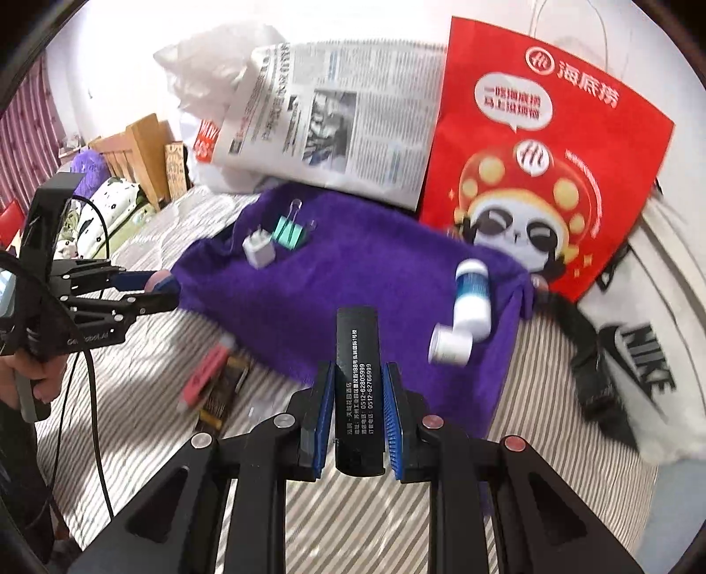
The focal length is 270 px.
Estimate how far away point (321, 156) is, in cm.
29.9
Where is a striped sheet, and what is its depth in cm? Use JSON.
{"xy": [347, 525], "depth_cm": 14.6}
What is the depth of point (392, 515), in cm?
15.1
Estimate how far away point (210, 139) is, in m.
0.288
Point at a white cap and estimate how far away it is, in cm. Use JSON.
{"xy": [449, 347], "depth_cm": 20.8}
